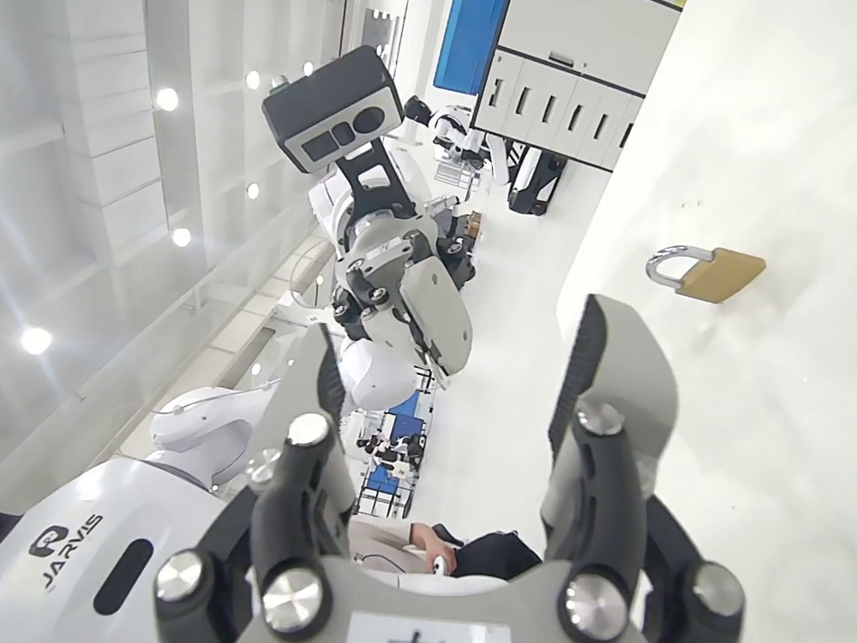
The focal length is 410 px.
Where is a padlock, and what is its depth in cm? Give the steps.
Location: (722, 273)
Edges: (649, 258), (748, 283)
Apparent size = sqrt((748 - 649)^2 + (283 - 258)^2) = 102 px
True size ≈ 6.4 cm
Distance from the camera = focal length * true size / apparent size = 410 * 6.4 / 102 = 25.7 cm
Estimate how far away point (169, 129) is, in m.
3.663
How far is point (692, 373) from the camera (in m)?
0.290
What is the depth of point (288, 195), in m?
5.689
